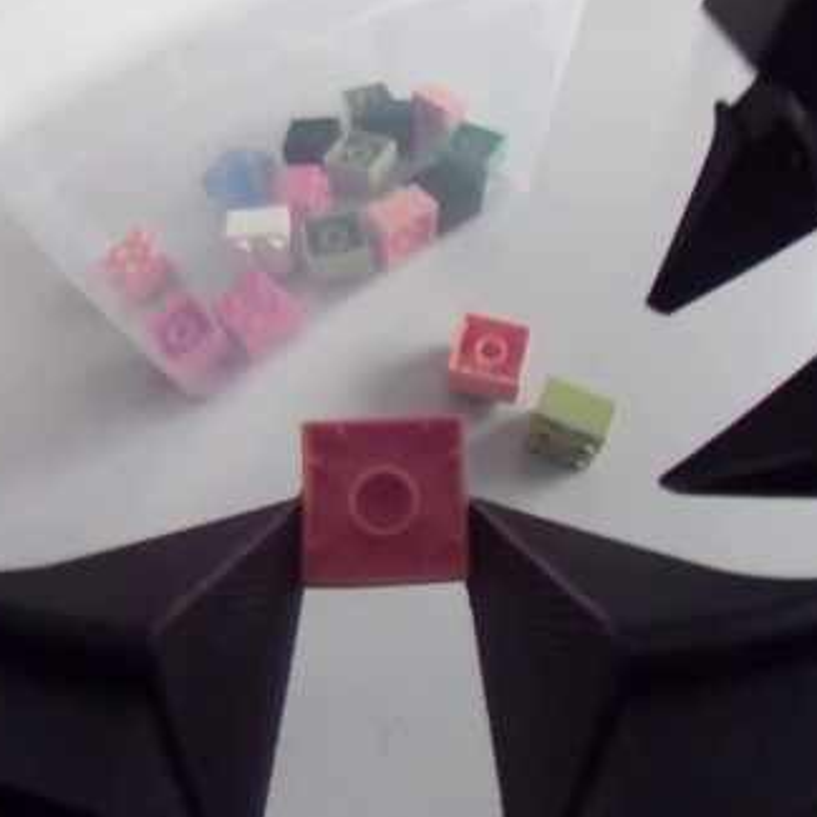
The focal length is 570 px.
the red duplo brick at 384,465 - width = 3.0 cm
the red duplo brick at 384,465 camera range = 10.3 cm
the lime-green studded brick at 573,417 range from camera = 21.5 cm
